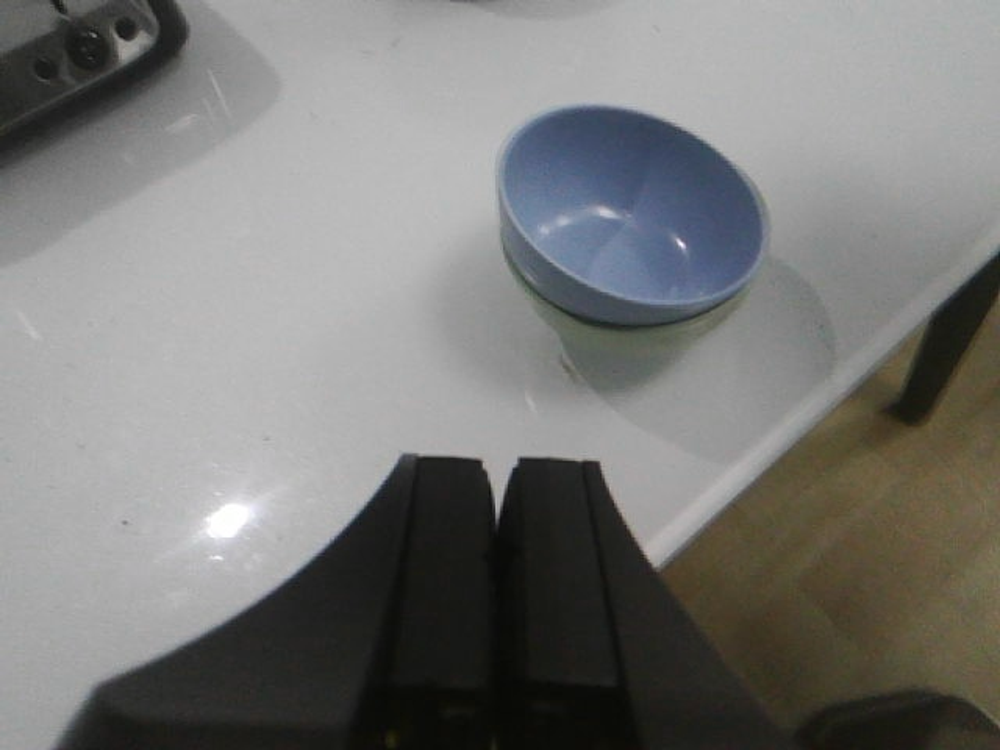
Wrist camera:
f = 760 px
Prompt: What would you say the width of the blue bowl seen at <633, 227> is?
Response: roughly 0.128 meters

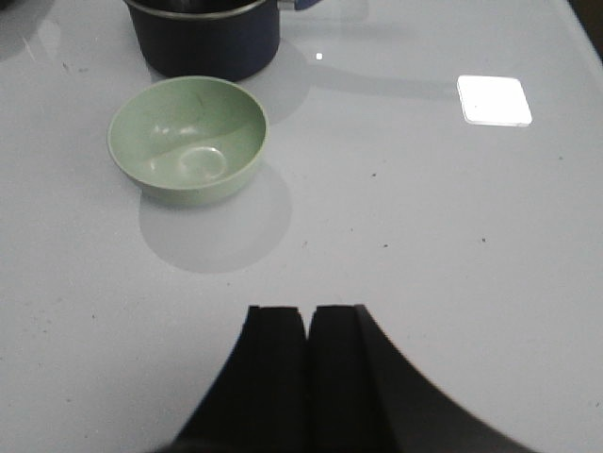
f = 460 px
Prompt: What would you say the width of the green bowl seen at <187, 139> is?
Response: roughly 0.131 meters

